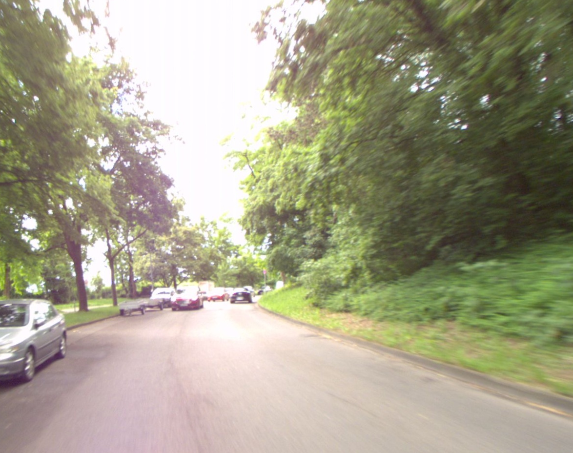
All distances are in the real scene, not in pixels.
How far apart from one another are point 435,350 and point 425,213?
5010 millimetres

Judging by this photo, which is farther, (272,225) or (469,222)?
(272,225)

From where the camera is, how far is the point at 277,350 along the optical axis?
1092cm

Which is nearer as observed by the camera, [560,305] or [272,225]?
[560,305]

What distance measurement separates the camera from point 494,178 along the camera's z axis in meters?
13.0

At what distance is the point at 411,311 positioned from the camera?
11714mm

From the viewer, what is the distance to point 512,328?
8.75m

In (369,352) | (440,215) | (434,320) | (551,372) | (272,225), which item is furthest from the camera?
(272,225)

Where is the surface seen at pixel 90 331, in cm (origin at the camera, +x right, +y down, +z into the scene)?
(-754, 396, 1562)

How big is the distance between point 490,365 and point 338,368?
91.5 inches

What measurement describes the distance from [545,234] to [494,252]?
44.5 inches

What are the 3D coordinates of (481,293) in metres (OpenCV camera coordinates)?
(3.78, 1.46, 10.74)

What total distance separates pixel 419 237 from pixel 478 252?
7.43 feet

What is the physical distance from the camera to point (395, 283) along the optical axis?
15708mm

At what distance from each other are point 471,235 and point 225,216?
28680mm

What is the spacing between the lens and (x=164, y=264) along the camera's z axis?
48705 mm

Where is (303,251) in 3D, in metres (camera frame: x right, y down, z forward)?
(0.71, 1.56, 29.44)

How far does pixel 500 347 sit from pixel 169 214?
2191cm

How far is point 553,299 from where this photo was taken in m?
8.92

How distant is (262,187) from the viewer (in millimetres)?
35890

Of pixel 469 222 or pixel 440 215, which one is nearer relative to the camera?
pixel 469 222

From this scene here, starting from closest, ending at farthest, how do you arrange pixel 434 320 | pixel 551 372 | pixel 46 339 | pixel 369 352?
pixel 551 372 → pixel 46 339 → pixel 369 352 → pixel 434 320

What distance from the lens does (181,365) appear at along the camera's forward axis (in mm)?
8800
